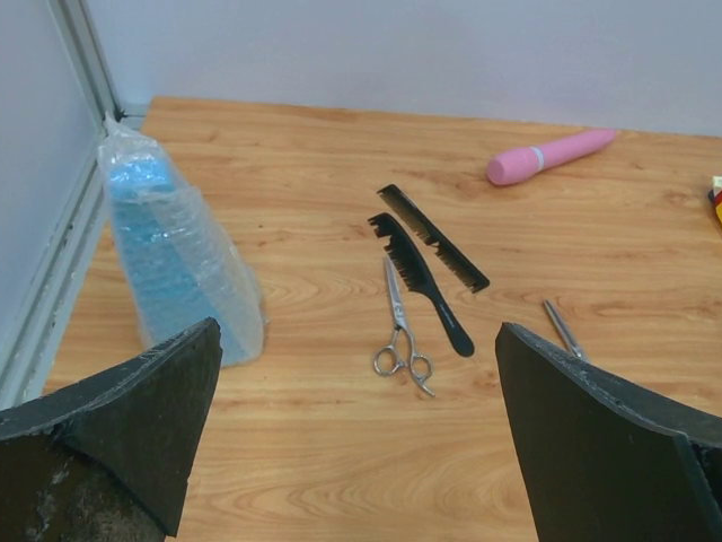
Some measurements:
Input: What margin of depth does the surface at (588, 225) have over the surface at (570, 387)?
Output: Around 52.4 cm deeper.
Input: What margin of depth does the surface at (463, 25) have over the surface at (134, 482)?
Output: Around 53.6 cm deeper.
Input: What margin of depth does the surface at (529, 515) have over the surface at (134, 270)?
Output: Around 5.7 cm deeper.
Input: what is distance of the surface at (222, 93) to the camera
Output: 69.8 cm or so.
